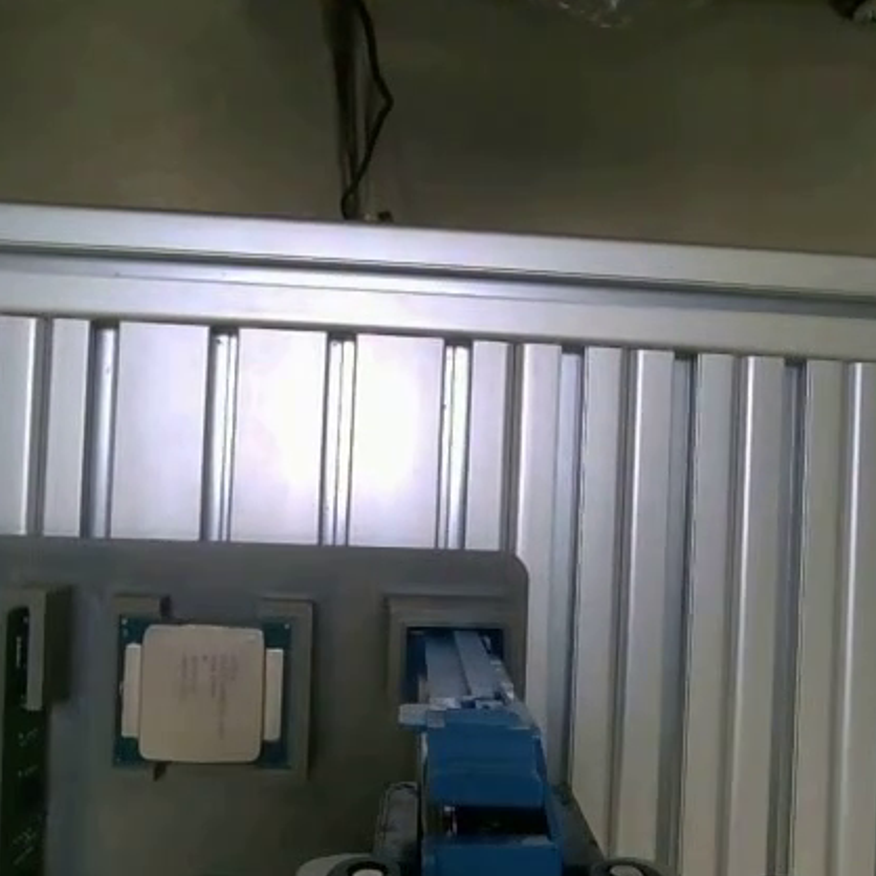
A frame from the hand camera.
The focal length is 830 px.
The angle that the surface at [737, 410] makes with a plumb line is 90 deg.
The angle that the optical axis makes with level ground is 82 deg.
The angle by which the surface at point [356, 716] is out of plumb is 88 deg.
